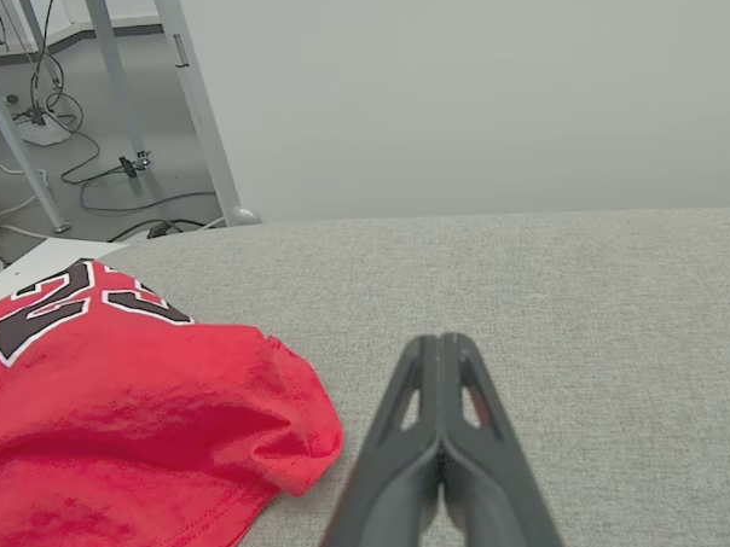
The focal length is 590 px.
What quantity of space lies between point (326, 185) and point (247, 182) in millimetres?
102

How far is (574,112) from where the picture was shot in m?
0.61

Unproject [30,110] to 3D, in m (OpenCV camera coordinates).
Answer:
(-1.055, -0.515, 1.977)

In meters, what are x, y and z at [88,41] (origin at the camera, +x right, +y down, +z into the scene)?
(-1.278, -1.077, 2.905)

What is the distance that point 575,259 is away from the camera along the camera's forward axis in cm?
37.7

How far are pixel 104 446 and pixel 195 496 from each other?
4.2 centimetres

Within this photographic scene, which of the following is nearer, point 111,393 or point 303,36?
point 111,393

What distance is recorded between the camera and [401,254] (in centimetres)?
41.4

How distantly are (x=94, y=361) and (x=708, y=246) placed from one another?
1.190ft

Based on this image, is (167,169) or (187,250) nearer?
(187,250)

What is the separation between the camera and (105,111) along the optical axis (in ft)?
6.62

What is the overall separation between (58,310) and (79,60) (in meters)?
2.73

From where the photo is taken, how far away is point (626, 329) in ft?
1.01

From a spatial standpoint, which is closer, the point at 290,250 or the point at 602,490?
the point at 602,490

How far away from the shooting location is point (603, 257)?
0.37 m

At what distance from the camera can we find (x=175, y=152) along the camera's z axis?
1.67m

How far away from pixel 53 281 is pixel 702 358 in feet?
1.09

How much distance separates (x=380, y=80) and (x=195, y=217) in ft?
2.59

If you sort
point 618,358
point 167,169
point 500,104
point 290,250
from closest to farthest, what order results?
point 618,358 → point 290,250 → point 500,104 → point 167,169

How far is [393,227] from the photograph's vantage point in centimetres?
46.0

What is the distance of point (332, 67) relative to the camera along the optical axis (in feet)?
2.11

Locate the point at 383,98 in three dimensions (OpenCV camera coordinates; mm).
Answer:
(22, -189, 650)

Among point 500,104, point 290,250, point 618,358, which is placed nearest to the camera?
point 618,358
